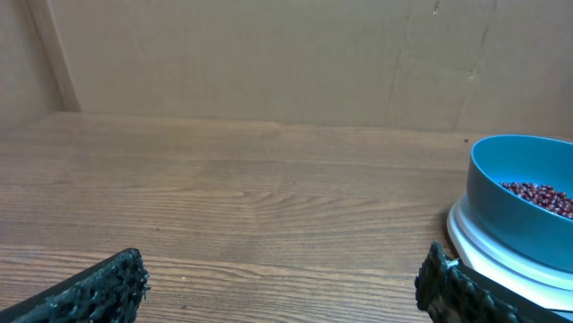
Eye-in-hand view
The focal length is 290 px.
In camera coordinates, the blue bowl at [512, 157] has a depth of 345 mm.
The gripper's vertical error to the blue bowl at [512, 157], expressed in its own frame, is 74 mm down.
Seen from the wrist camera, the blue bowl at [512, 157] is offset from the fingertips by 269 mm right.
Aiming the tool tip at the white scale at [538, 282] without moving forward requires 224 mm right and 137 mm down.
